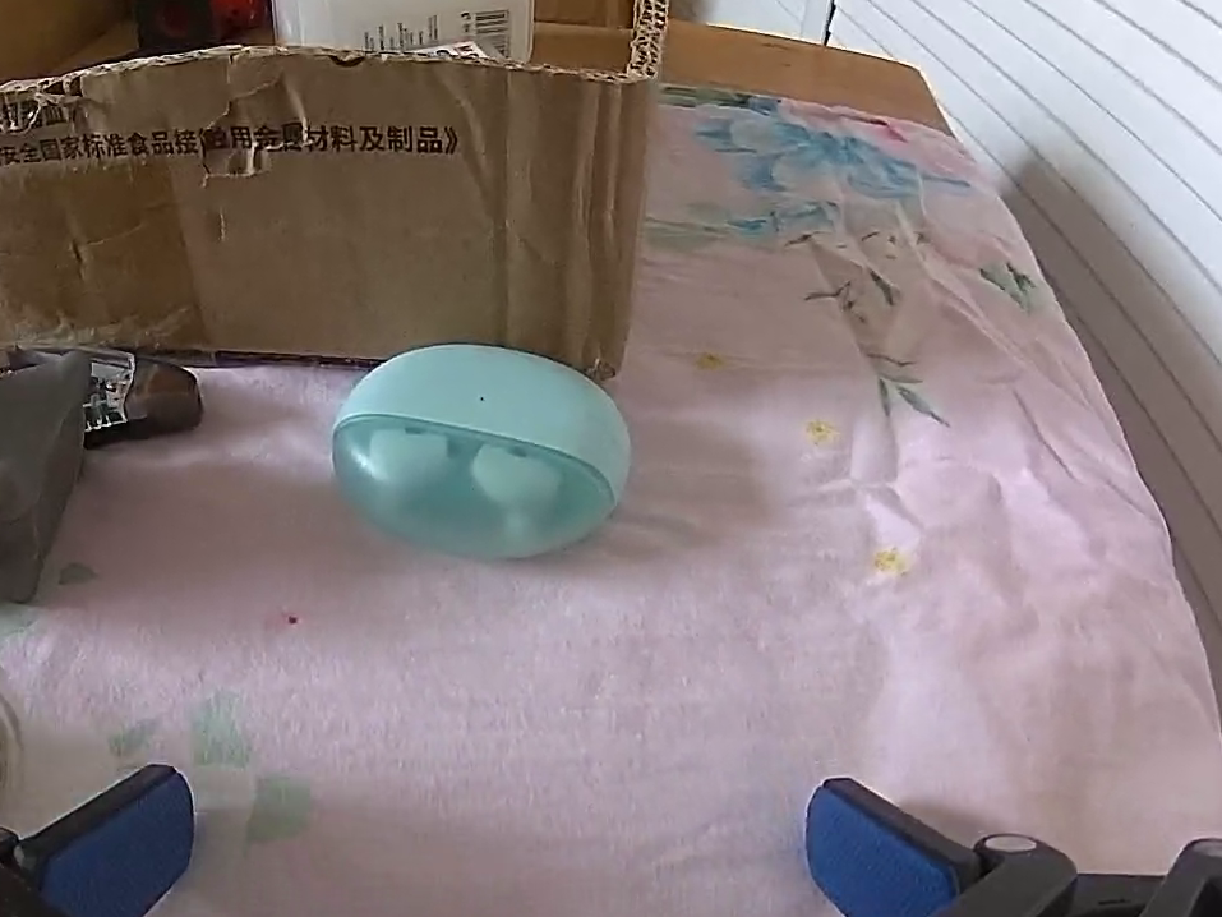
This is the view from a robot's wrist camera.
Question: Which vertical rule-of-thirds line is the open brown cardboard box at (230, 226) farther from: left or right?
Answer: right

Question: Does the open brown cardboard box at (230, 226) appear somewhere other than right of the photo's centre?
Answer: yes

